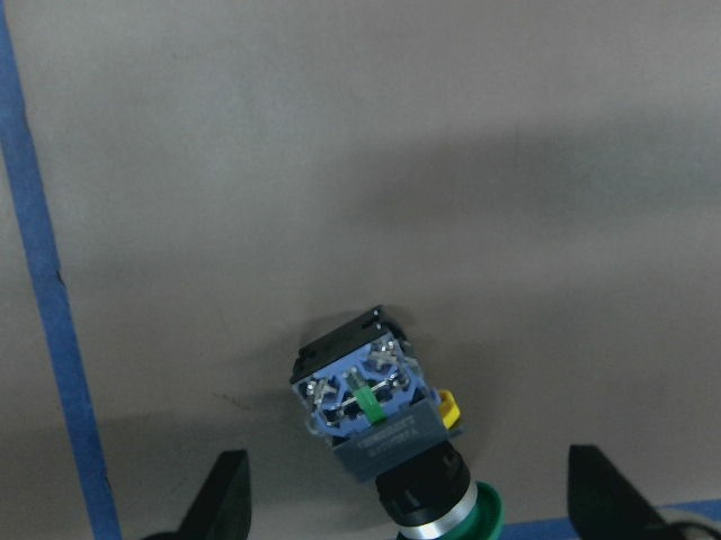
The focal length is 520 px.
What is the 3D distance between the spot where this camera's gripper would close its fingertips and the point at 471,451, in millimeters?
41

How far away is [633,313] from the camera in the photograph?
7.18 inches

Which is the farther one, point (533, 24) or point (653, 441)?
point (653, 441)

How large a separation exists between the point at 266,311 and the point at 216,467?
0.06 metres

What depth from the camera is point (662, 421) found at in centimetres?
19.2

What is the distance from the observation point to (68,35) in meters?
0.15

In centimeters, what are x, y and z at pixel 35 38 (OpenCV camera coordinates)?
(-9.7, -6.9, 15.3)

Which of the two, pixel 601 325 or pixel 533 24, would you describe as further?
pixel 601 325

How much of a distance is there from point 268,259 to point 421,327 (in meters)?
0.06

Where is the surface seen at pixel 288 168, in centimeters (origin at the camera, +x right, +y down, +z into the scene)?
(-2.4, -3.3, 16.5)

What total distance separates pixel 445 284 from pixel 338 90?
71 mm

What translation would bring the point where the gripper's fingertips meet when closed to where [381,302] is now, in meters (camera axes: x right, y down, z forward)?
(-0.006, -0.047, 0.016)

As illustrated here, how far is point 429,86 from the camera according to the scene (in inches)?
6.40

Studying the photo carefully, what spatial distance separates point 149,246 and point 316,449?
0.09 metres

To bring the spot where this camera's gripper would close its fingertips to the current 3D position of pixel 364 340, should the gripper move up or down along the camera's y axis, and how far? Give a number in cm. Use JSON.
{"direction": "up", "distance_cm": 3.8}

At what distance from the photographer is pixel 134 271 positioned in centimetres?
16.9

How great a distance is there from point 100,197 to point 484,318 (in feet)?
0.43

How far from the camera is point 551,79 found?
0.539 feet

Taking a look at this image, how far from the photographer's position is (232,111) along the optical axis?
161 millimetres

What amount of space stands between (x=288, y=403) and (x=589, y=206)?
0.12 metres

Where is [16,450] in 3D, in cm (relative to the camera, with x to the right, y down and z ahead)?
(-12.0, 6.2, 18.0)

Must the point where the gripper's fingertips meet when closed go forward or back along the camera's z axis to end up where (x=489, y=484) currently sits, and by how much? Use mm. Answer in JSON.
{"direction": "forward", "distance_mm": 33}

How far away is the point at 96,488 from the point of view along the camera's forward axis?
184mm

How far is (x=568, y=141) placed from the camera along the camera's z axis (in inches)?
6.64

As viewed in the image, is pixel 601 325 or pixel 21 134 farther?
pixel 601 325
